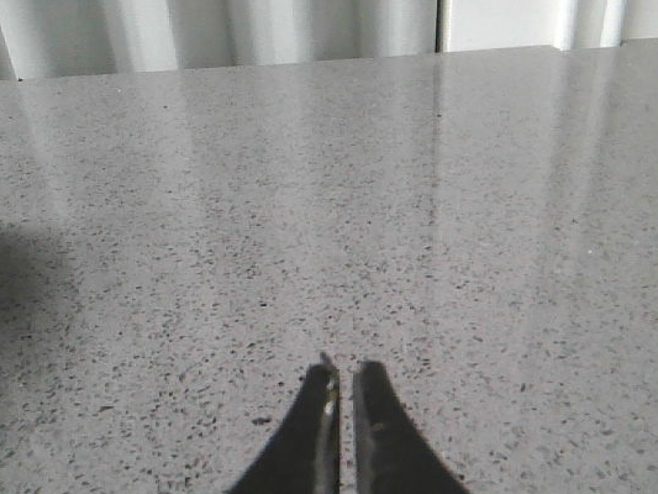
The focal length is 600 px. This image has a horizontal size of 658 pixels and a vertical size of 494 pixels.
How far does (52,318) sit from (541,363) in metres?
0.197

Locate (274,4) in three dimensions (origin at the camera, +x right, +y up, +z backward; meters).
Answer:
(-0.054, 0.241, -0.602)

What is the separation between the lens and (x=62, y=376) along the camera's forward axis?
0.225m

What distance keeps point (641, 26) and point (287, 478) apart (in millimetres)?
693

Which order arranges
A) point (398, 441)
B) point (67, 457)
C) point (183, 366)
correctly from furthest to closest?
1. point (183, 366)
2. point (67, 457)
3. point (398, 441)

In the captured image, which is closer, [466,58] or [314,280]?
[314,280]

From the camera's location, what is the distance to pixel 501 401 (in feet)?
0.664

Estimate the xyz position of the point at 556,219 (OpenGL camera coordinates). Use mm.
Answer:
(117, 14, -310)

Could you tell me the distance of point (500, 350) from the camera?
22.5 centimetres

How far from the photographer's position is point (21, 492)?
0.182 metres

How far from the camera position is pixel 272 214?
33.1cm

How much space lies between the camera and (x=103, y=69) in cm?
63.9

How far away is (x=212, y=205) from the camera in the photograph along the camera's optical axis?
34.4cm

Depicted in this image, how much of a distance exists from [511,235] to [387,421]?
0.745 feet

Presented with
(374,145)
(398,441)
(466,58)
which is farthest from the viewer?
(466,58)

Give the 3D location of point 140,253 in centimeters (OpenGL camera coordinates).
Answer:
(-9.3, -0.3, -30.1)

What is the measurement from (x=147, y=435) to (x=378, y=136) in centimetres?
28.6

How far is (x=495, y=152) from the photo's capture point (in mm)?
392

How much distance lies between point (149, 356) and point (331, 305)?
75 millimetres

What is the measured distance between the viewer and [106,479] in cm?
18.4

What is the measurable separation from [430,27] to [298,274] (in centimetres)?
43.7

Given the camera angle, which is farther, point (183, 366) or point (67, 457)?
point (183, 366)

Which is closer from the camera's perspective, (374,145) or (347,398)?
(347,398)
